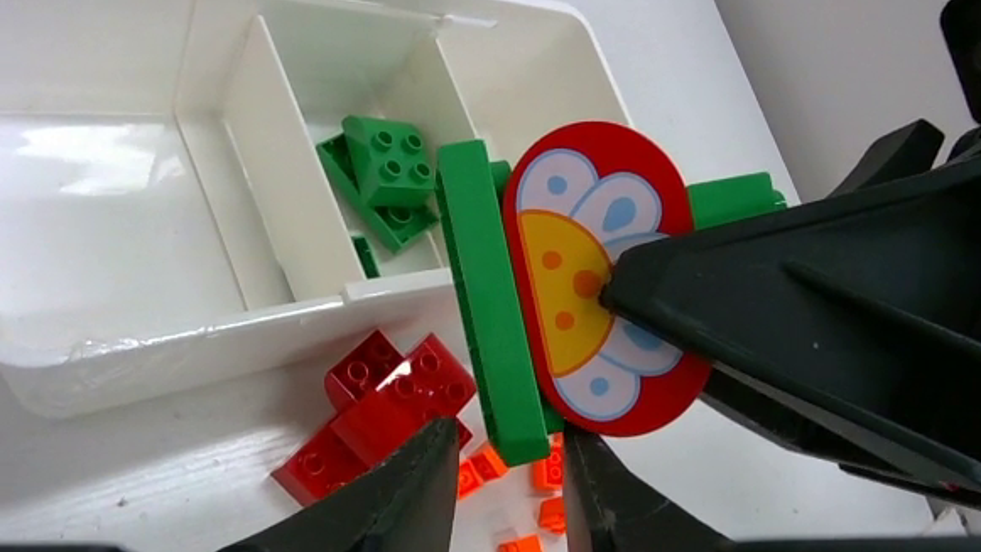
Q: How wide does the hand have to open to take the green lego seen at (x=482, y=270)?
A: A grasp on the green lego seen at (x=482, y=270) requires a jaw opening of about 1.2 cm.
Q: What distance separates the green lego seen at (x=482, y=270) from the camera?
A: By my estimate, the green lego seen at (x=482, y=270) is 12.9 cm from the camera.
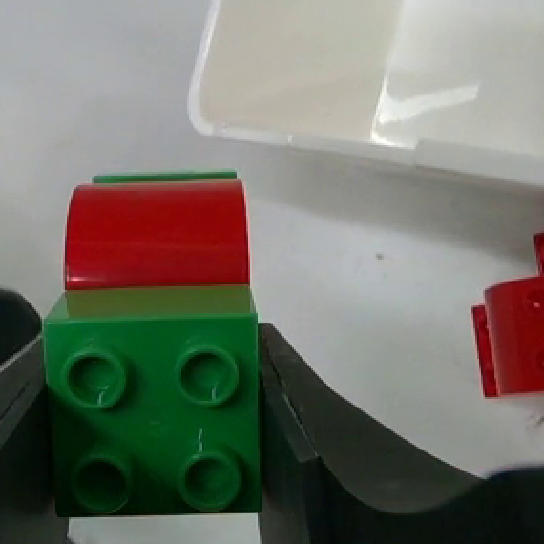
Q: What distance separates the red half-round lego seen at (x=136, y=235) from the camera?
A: By my estimate, the red half-round lego seen at (x=136, y=235) is 13.0 cm from the camera.
